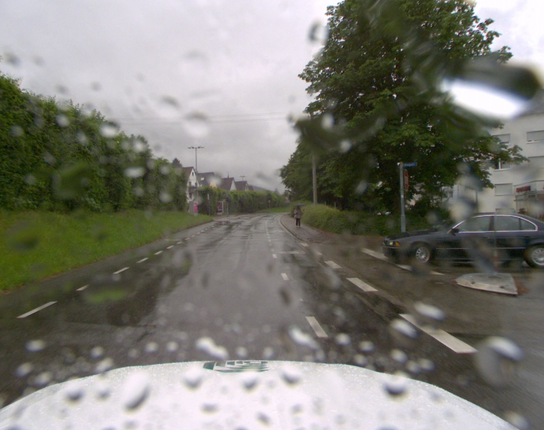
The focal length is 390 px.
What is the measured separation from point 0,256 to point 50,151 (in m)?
7.33

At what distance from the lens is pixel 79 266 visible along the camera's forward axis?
10.5 m

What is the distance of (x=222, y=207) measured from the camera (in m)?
63.8

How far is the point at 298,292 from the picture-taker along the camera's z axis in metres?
7.49

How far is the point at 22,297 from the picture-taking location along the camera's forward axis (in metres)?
7.41

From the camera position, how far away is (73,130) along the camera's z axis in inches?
664

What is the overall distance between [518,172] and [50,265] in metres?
51.7

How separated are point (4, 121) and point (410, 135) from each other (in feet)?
48.1

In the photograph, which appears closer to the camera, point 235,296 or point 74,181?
point 235,296

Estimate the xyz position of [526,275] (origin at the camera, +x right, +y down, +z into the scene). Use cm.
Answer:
(537, 129, 916)

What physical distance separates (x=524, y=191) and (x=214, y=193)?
3771cm

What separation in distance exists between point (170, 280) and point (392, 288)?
4.54m

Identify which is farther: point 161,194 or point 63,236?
point 161,194

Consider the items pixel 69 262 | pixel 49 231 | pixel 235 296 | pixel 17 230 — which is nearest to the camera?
pixel 235 296

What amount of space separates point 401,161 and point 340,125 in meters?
3.22

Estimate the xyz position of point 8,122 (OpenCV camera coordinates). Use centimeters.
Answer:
(-830, -286, 1146)

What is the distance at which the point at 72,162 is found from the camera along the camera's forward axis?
1686cm

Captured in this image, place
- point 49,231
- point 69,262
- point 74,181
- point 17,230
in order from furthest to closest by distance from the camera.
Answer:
point 74,181 > point 49,231 > point 17,230 > point 69,262

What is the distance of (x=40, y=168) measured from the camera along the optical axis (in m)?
13.9

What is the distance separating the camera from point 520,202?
43.2 m

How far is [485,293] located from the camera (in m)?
7.60

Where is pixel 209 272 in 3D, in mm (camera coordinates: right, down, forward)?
(-1569, 1390, 9477)

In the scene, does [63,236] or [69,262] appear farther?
[63,236]
